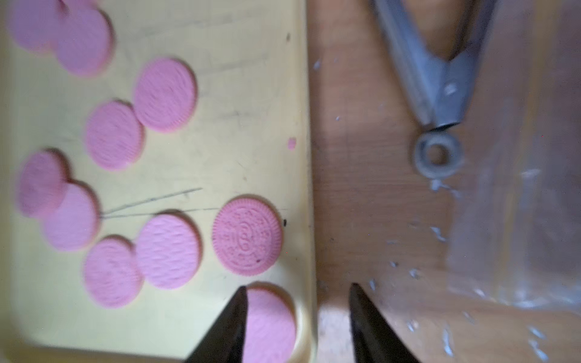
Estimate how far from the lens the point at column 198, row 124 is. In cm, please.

roughly 12.6 centimetres

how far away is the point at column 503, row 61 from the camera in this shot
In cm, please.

roughly 10.4 centimetres

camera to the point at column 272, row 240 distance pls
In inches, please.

roughly 4.6 inches

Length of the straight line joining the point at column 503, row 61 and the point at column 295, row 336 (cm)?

roughly 17.6 centimetres

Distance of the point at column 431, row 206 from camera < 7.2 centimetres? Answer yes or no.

no

